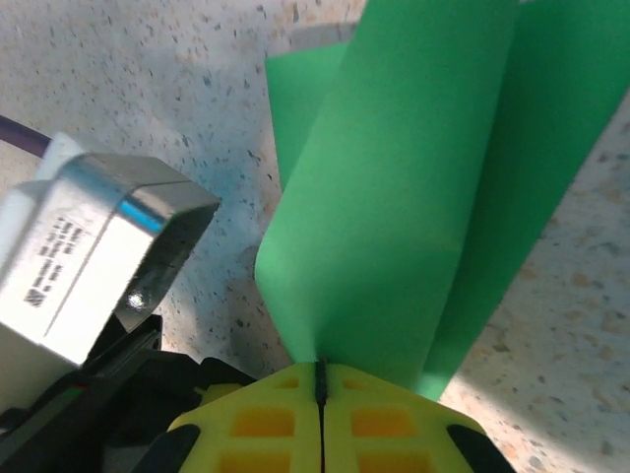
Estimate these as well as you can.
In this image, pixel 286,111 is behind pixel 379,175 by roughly four centimetres.
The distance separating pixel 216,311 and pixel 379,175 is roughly eleven centimetres.
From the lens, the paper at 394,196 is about eight centimetres away.
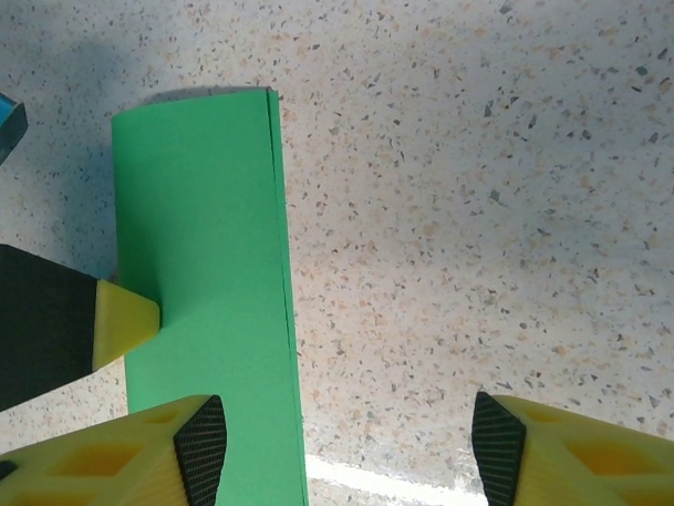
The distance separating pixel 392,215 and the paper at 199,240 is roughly nine centimetres.
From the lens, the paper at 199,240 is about twenty-one centimetres away.
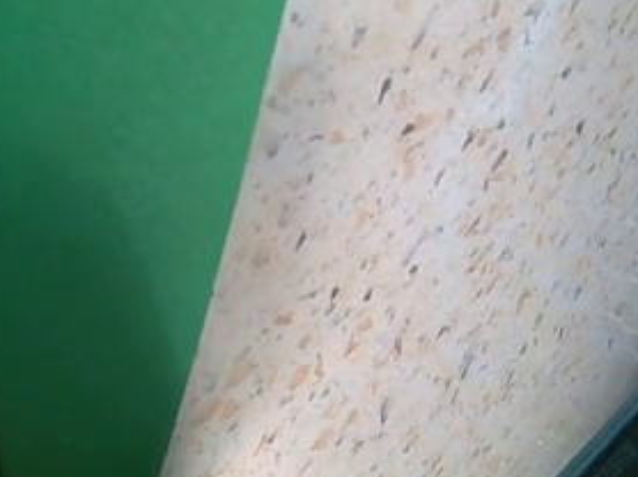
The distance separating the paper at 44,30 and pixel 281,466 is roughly eight centimetres.
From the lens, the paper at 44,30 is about five centimetres away.
